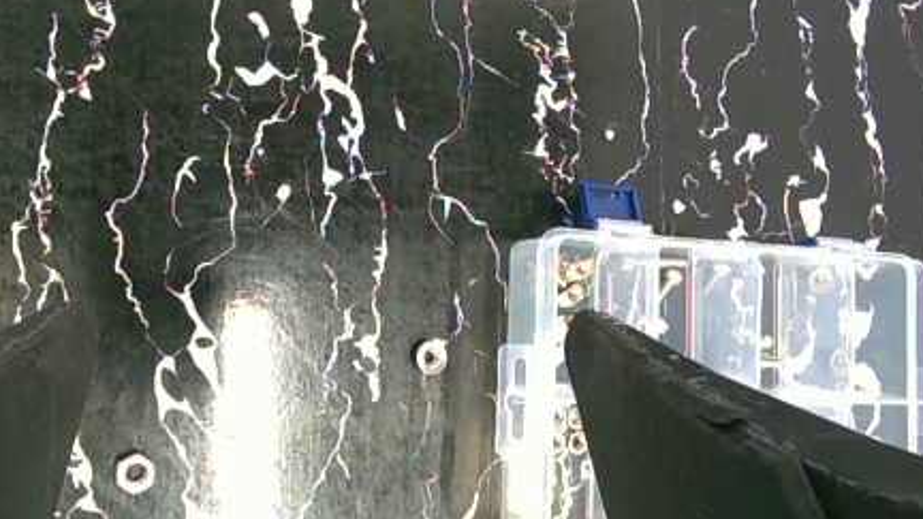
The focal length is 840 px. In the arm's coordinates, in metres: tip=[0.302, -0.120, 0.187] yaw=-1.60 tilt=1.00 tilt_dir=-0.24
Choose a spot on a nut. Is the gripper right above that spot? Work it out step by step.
Nut: pixel (135, 470)
Spot straight below the gripper: (190, 315)
Error right in the image ≈ -0.018 m
Error up in the image ≈ -0.058 m
Image right, in the arm's axes = (cos(yaw), sin(yaw)) = (cos(-1.60), sin(-1.60)) = (-0.029, -1.000)
Image up, in the arm's axes = (-sin(yaw), cos(yaw)) = (1.000, -0.029)
Move = error right × image right + error up × image up = -0.018 × (-0.029, -1.000) + (-0.058) × (1.000, -0.029) = (-0.057, 0.020) m
Goal = tip + move = (0.302, -0.120) + (-0.057, 0.020) = (0.245, -0.100) m
Distance to move = √((-0.057)² + 0.020²) = 0.060 m
Lined up (within 0.02 m)? 0.060 ≥ 0.02, so no
